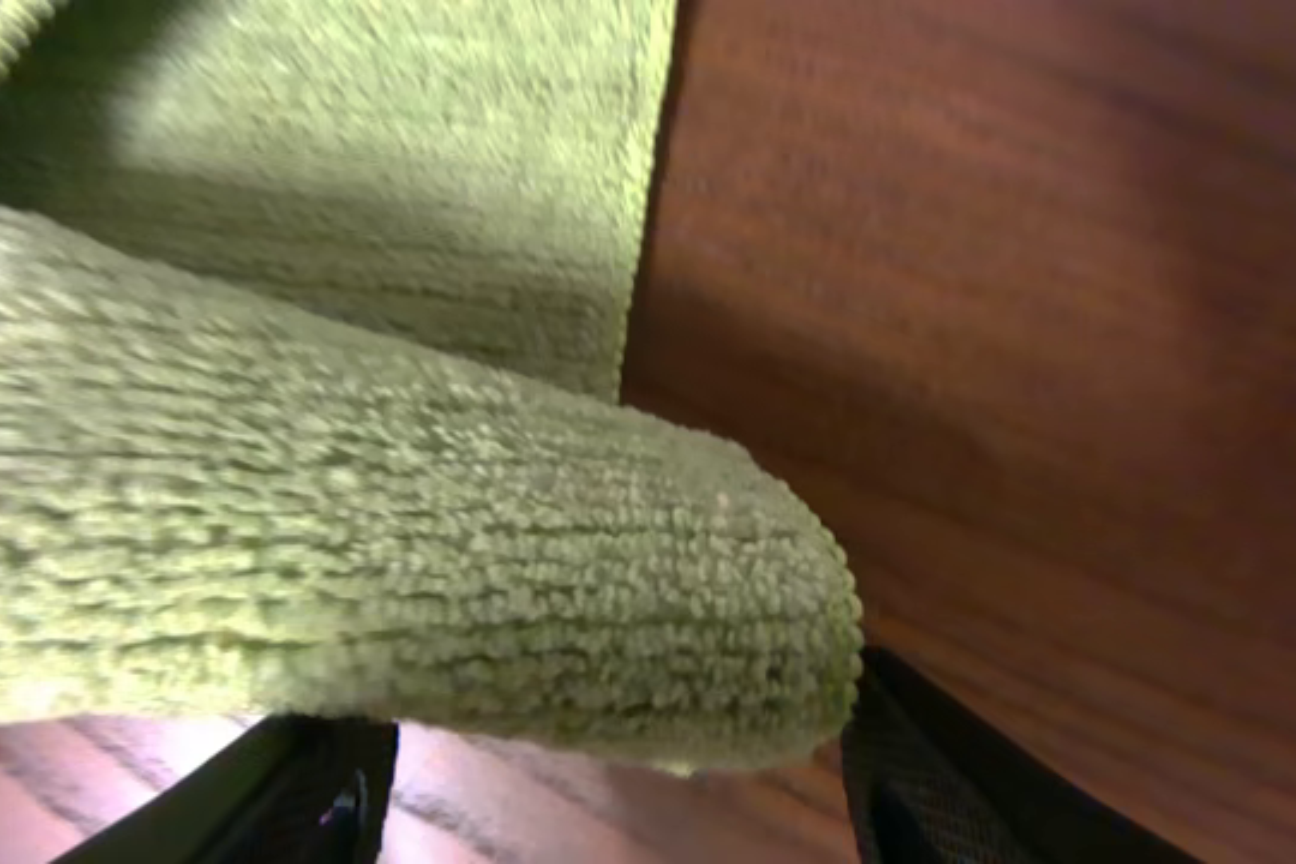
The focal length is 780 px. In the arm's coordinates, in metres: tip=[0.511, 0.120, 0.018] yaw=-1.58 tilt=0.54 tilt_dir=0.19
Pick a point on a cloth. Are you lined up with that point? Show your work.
Cloth: at (224, 505)
Spot straight below the gripper: (603, 714)
Error right in the picture ≈ -0.033 m
Error up in the picture ≈ 0.026 m
Picture right, in the arm's axes = (cos(yaw), sin(yaw)) = (cos(-1.58), sin(-1.58)) = (-0.009, -1.000)
Picture up, in the arm's axes = (-sin(yaw), cos(yaw)) = (1.000, -0.009)
Move = error right * picture right + error up * picture up = -0.033 * (-0.009, -1.000) + 0.026 * (1.000, -0.009) = (0.026, 0.033) m
Goal = tip + move = (0.511, 0.120) + (0.026, 0.033) = (0.537, 0.153) m
Length of the move = sqrt(0.026^2 + 0.033^2) = 0.042 m
Lined up (within 0.02 m)? 0.042 >= 0.02, so no
